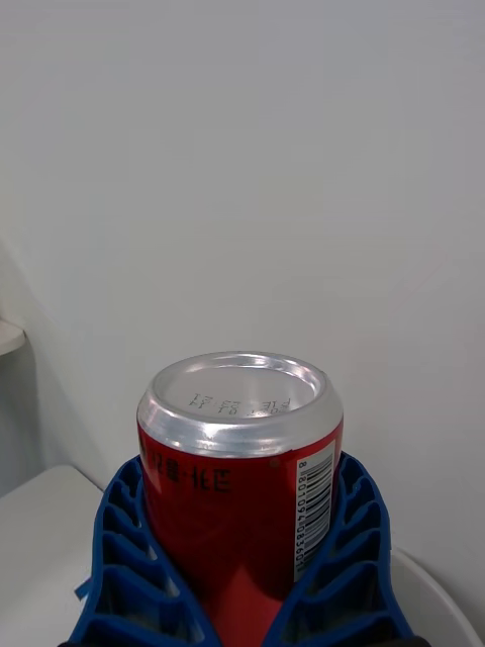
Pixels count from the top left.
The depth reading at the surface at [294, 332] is 28.0 cm.
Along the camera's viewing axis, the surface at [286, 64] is 21.7 cm out.
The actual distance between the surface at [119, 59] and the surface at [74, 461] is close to 66.5 cm.
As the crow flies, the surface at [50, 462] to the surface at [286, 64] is 88.8 cm.
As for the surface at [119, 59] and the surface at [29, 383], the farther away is the surface at [29, 383].
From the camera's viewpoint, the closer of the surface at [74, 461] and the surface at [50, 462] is the surface at [74, 461].
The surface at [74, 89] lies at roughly 36.3 cm from the camera.
